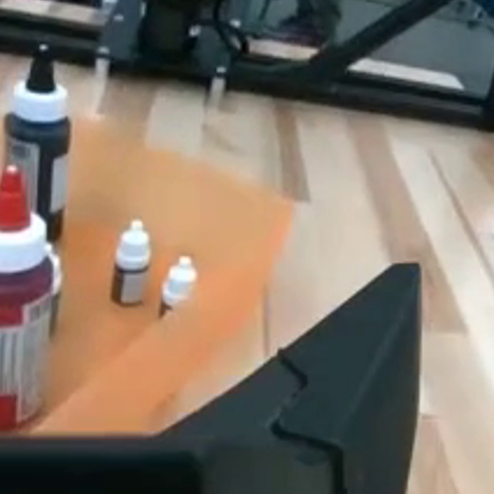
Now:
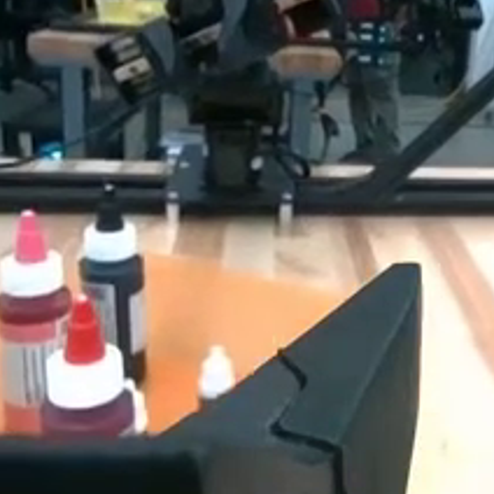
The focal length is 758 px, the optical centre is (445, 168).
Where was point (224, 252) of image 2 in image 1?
[151, 118]
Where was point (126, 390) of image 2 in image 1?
[47, 257]
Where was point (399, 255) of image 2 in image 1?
[325, 147]
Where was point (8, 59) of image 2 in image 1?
out of view
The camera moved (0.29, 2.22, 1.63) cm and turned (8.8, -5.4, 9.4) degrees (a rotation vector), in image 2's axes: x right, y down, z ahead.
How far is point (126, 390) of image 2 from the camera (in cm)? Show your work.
Match in image 1: (47, 257)
Lens distortion: small
Corrected for the turn = (47, 257) rotated by (-8.8, 5.4, -9.4) degrees = (150, 430)
Disparity in y = 430 − 390 = 40 px
Pixels from centre = 430 − 168 = 262 px
Depth = (focal length × move down − pixels from centre × move ahead) / disparity = (758 × 2.22 − 262 × 1.63) / 40 = (1682.76 − 427.06) / 40 = 1255.7 / 40 = 31.4 cm
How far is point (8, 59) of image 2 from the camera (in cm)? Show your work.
Match in image 1: out of view, so can't triangulate
Estimated depth ≈ 396.5 cm
